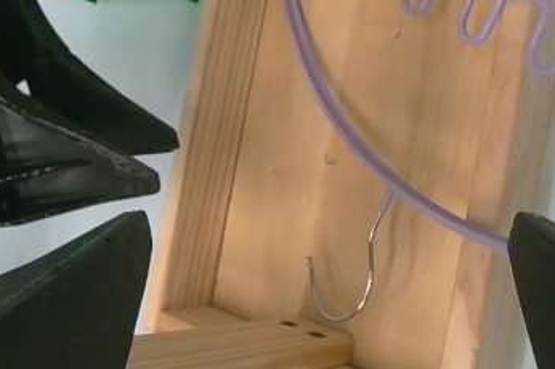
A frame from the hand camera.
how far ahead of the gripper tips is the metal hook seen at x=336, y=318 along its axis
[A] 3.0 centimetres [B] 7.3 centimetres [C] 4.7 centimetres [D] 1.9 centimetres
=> B
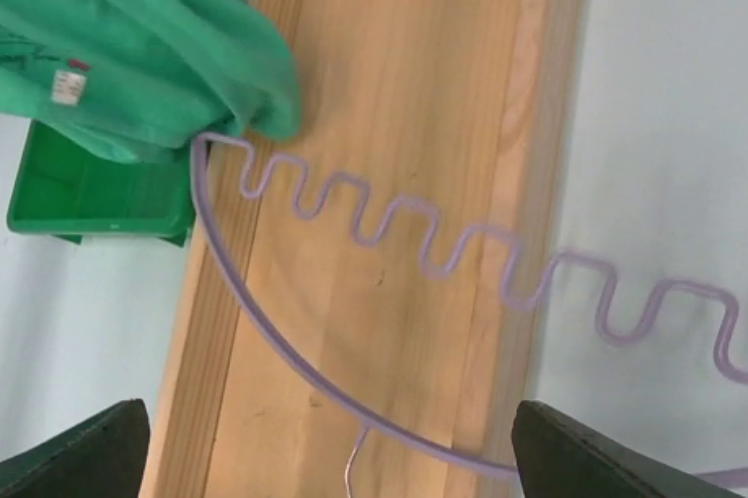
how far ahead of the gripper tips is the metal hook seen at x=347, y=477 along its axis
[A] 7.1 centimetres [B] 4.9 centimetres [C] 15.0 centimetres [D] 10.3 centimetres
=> D
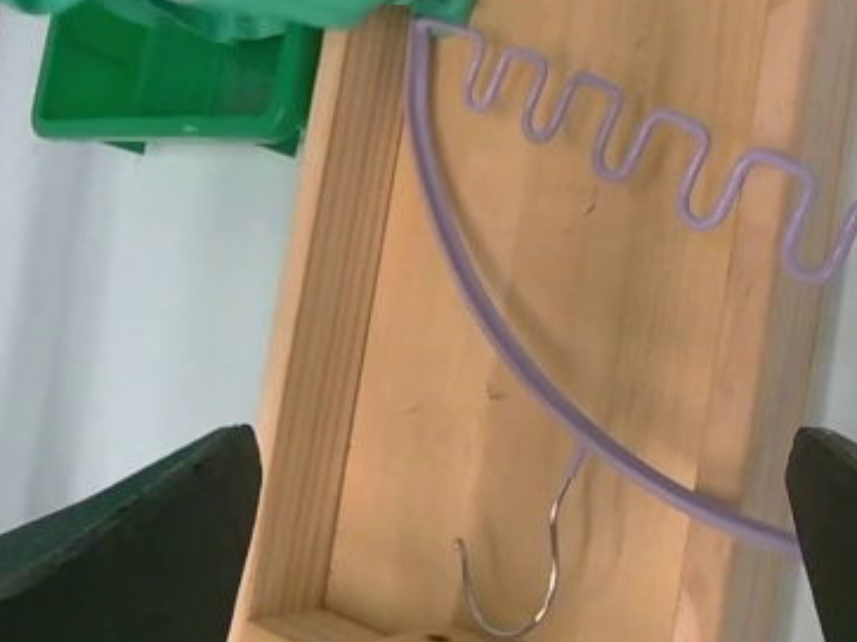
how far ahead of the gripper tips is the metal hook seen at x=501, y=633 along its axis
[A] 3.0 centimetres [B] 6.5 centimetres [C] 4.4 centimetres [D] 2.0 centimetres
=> B
